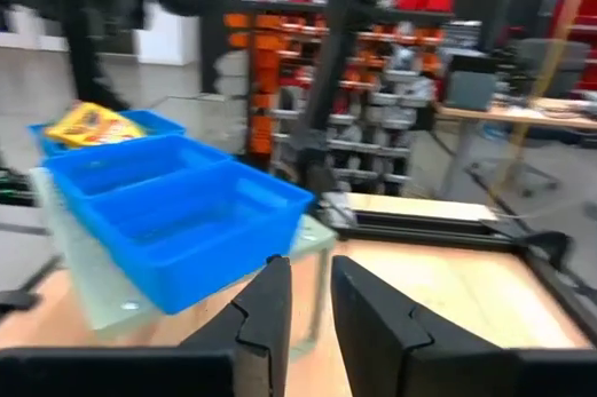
Q: Tell me: right or left, which direction moves the gripper away from the pale green perforated metal stand at column 117, row 308? Format: JSON
A: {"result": "right"}
Q: From the gripper, is the yellow pack toward the left or right edge of the image? Format: JSON
A: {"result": "left"}
Q: To drag the pale green perforated metal stand at column 117, row 308 across to the yellow pack, does it go up or down in the image? Format: JSON
A: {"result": "up"}
Q: Destination is the pale green perforated metal stand at column 117, row 308. Moving the yellow pack there: closer to the camera or farther from the camera? Format: JSON
A: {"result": "closer"}
